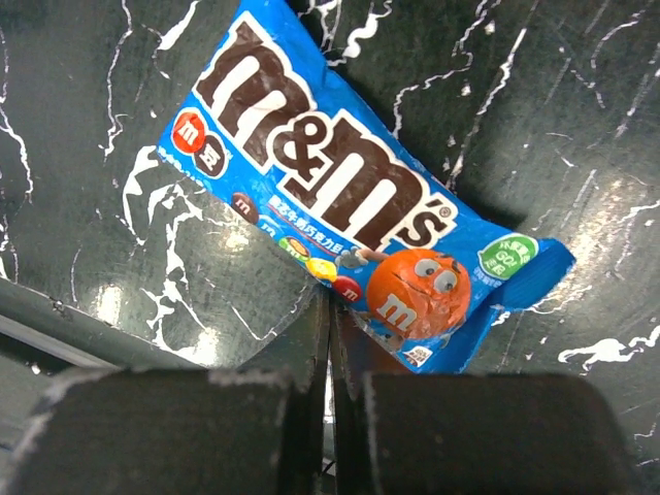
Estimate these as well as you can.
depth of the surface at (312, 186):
12 cm
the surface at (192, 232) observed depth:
15 cm
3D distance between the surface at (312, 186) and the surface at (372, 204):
2 cm
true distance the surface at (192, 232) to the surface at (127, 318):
5 cm
